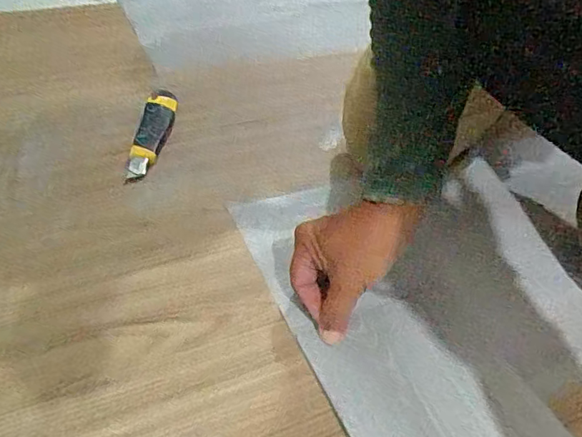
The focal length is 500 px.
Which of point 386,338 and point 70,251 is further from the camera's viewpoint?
point 70,251

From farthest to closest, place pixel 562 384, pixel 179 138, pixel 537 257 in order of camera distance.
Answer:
1. pixel 179 138
2. pixel 537 257
3. pixel 562 384

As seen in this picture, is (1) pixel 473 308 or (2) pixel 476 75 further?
(1) pixel 473 308

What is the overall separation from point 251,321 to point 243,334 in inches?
0.58

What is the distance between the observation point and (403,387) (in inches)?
15.21

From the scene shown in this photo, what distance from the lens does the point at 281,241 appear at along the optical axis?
49.7cm

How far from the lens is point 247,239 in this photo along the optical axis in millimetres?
499

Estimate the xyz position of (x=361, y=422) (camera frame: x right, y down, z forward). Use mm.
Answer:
(52, 149, 367)

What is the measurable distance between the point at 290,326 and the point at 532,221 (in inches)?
12.01

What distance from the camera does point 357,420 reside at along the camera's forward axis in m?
0.368

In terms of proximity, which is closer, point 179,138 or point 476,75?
point 476,75

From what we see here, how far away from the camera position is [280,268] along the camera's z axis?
470 mm

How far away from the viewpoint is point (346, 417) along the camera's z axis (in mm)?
369

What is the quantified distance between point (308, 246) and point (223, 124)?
30.7 centimetres

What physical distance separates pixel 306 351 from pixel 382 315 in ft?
0.251

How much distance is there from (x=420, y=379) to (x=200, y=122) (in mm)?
427

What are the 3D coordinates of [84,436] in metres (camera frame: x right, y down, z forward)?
(-0.146, 0.154, 0.354)

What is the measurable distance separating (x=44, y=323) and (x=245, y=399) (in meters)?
0.176

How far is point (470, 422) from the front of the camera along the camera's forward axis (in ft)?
1.211

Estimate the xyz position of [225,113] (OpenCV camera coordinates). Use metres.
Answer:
(-0.089, -0.142, 0.677)

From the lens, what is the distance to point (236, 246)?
0.492m

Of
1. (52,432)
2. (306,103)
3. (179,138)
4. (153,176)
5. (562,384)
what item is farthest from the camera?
(306,103)

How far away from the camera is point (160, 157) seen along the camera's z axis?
22.84 inches
